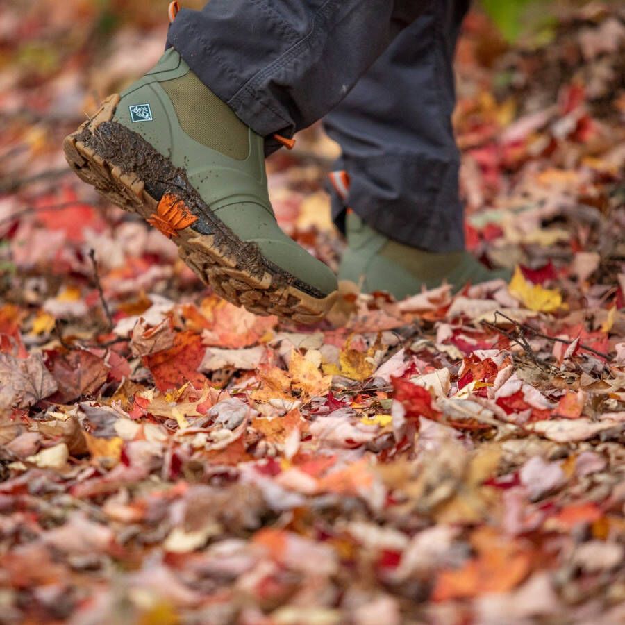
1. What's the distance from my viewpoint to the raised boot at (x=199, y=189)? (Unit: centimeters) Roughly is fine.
116
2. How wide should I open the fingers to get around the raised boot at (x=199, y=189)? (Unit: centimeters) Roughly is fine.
13
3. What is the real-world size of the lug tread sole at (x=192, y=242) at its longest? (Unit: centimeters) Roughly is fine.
30
